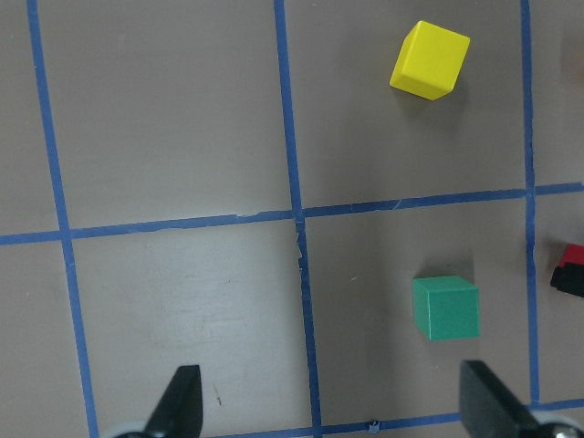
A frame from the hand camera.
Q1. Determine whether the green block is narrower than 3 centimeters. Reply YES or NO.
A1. NO

